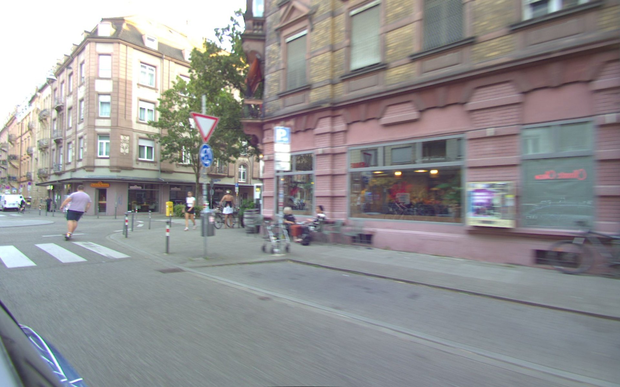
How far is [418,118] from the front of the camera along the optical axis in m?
8.83

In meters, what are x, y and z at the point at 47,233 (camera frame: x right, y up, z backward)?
(-11.23, -1.74, -14.04)

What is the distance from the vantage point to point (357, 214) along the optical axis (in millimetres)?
10127

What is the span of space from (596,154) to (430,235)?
3719mm

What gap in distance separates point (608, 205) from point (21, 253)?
45.2 feet

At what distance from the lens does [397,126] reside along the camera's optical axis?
364 inches

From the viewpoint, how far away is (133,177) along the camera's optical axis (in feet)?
98.0

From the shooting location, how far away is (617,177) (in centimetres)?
621

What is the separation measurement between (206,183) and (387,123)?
95.8ft

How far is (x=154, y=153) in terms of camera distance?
1237 inches

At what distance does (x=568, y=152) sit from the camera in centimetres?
669

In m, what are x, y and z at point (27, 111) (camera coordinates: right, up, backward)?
(-42.70, 12.15, -49.53)

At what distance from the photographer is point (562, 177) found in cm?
680

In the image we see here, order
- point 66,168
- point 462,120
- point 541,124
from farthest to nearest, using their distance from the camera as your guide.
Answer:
point 66,168
point 462,120
point 541,124

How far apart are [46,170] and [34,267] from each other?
41923mm

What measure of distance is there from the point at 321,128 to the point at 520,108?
5.63 meters

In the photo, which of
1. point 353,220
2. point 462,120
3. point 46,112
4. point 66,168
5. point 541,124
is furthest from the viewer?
point 46,112

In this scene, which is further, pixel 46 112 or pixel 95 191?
pixel 46 112

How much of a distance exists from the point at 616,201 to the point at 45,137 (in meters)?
53.5

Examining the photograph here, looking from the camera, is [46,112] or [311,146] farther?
[46,112]

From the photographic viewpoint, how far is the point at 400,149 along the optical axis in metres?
14.2

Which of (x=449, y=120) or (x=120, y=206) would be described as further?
(x=120, y=206)

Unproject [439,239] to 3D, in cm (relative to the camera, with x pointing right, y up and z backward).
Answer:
(344, -117, -827)
